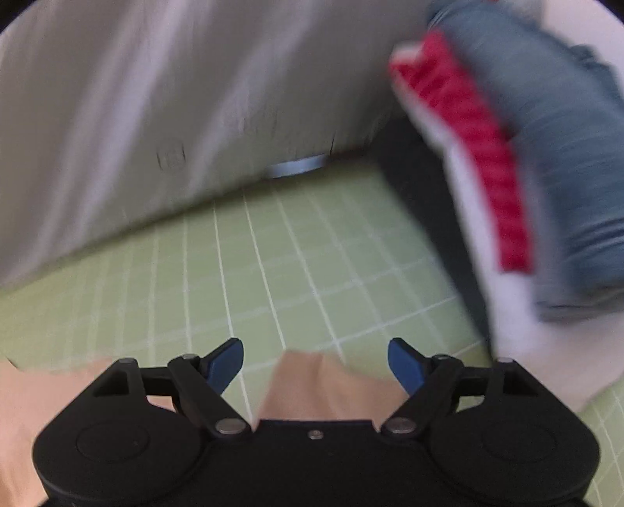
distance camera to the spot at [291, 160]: 12.1 in.
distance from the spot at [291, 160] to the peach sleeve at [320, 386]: 9.3 in.
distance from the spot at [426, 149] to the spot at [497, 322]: 6.4 in.
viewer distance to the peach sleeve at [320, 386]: 7.6 in.
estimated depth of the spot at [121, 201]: 10.5 in.
